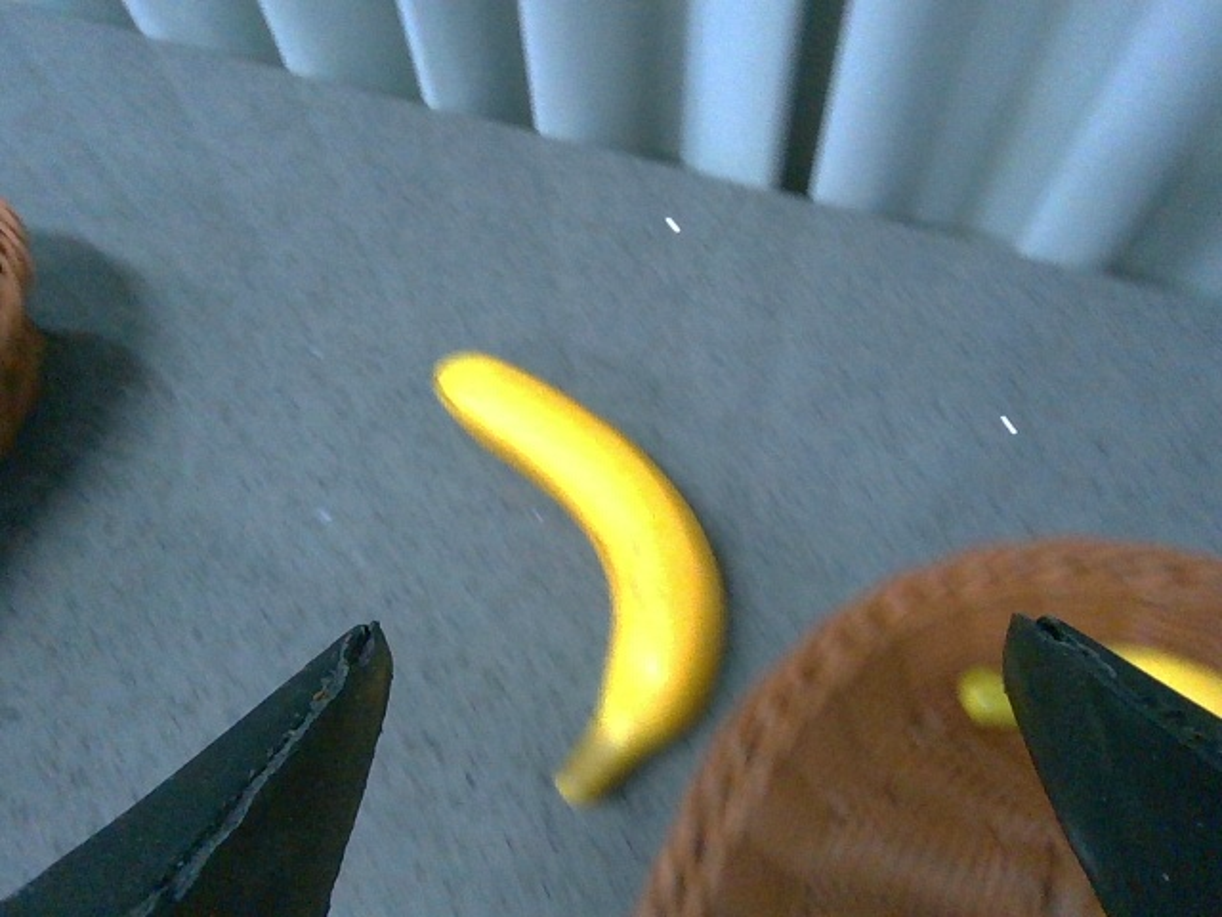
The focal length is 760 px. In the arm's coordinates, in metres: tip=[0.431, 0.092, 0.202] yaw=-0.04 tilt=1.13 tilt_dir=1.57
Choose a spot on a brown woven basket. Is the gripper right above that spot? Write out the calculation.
Brown woven basket: at (850, 793)
Where the gripper would land: (664, 811)
Offset right in the image: about 0.058 m
Offset up in the image: about 0.014 m
Image right, in the arm's axes = (cos(yaw), sin(yaw)) = (cos(-0.04), sin(-0.04)) = (0.999, -0.040)
Image up, in the arm's axes = (-sin(yaw), cos(yaw)) = (0.040, 0.999)
Move = offset right * image right + offset up * image up = 0.058 * (0.999, -0.040) + 0.014 * (0.040, 0.999) = (0.059, 0.012) m
New position = tip + move = (0.431, 0.092) + (0.059, 0.012) = (0.490, 0.104) m
Distance to move = sqrt(0.059^2 + 0.012^2) = 0.060 m
Lined up (within 0.02 m)? 0.060 >= 0.02, so no
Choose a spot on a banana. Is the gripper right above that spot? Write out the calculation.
Banana: at (642, 530)
Where the gripper would land: (664, 811)
Offset right in the image: about -0.006 m
Offset up in the image: about 0.094 m
Image right, in the arm's axes = (cos(yaw), sin(yaw)) = (cos(-0.04), sin(-0.04)) = (0.999, -0.040)
Image up, in the arm's axes = (-sin(yaw), cos(yaw)) = (0.040, 0.999)
Move = offset right * image right + offset up * image up = -0.006 * (0.999, -0.040) + 0.094 * (0.040, 0.999) = (-0.002, 0.094) m
New position = tip + move = (0.431, 0.092) + (-0.002, 0.094) = (0.429, 0.186) m
Distance to move = sqrt((-0.002)^2 + 0.094^2) = 0.094 m
Lined up (within 0.02 m)? 0.094 >= 0.02, so no
